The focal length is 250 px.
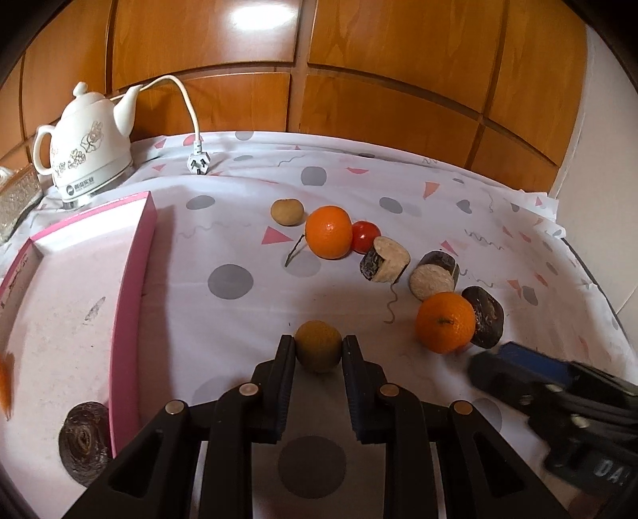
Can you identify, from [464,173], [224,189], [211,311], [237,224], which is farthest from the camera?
[464,173]

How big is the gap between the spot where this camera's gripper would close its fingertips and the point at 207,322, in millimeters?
64

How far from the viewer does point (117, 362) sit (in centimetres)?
7.8

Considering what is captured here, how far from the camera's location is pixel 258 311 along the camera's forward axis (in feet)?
0.472

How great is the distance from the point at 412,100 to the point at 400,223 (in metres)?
0.294

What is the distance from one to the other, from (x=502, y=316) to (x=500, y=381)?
91mm

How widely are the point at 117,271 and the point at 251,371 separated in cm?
13.7

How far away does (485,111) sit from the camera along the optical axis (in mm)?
332

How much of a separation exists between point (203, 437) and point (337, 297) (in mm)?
121

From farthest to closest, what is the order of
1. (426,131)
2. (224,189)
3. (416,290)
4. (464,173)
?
(464,173) > (426,131) > (224,189) > (416,290)

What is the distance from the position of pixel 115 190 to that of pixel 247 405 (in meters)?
0.318

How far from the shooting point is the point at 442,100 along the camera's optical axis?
0.333m

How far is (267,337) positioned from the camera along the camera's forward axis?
133 millimetres

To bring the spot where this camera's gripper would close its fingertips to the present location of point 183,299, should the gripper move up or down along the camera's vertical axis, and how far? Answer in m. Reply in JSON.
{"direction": "up", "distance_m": 0.021}

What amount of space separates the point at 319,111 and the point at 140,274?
0.385 m

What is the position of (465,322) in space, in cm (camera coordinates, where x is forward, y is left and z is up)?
(12.4, -8.8, -2.6)

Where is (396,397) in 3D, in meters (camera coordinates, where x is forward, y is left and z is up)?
(0.073, -0.027, -0.040)

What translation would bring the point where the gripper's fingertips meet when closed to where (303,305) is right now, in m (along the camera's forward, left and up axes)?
(0.023, 0.008, 0.018)

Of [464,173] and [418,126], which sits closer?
[418,126]

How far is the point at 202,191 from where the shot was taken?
23.6 centimetres

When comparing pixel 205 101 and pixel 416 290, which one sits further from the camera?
pixel 205 101

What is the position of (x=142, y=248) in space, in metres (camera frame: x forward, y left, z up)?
(0.146, 0.128, 0.021)

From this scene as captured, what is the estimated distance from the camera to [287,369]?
0.093 m

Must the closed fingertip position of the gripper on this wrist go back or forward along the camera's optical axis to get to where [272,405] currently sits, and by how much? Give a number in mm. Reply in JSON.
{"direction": "back", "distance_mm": 57}

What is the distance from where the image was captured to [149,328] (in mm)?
120

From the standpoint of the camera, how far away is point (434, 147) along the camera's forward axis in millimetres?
406
